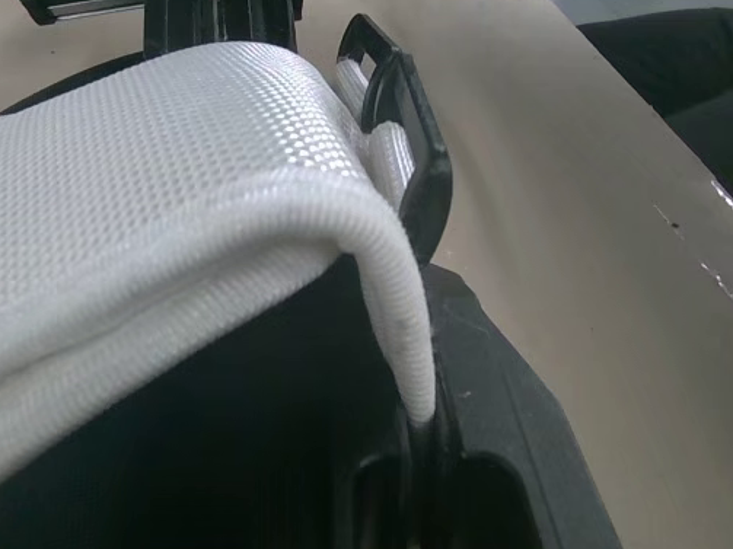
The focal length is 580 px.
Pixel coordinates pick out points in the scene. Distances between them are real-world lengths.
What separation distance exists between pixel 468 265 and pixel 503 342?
0.087 metres

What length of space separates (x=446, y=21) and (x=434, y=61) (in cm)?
4.1

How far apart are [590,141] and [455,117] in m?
0.048

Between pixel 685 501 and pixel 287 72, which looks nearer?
pixel 287 72

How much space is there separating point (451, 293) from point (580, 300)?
87 mm

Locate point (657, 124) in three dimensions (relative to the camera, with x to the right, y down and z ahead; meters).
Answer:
(0.108, -0.056, 0.216)

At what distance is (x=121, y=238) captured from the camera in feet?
0.174

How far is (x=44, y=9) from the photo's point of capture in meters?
0.162

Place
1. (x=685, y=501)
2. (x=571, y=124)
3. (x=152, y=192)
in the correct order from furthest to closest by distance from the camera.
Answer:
1. (x=571, y=124)
2. (x=685, y=501)
3. (x=152, y=192)

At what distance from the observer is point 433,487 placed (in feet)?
0.202

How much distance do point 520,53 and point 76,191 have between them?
0.225m

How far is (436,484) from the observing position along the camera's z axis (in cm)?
6.1

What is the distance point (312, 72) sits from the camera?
3.14 inches

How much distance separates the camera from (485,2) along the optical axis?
278 millimetres

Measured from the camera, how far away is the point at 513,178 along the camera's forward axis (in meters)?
0.183

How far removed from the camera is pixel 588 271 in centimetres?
15.8

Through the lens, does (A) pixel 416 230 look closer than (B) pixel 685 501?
Yes

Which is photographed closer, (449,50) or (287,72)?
(287,72)

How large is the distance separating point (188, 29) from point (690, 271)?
144 mm

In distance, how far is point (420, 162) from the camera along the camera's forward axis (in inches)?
2.86

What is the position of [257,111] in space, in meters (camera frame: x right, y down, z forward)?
(-0.012, -0.018, 0.063)

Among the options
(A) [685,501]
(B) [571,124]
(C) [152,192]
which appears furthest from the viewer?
(B) [571,124]

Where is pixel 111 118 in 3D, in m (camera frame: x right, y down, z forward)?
(-0.031, -0.019, 0.067)
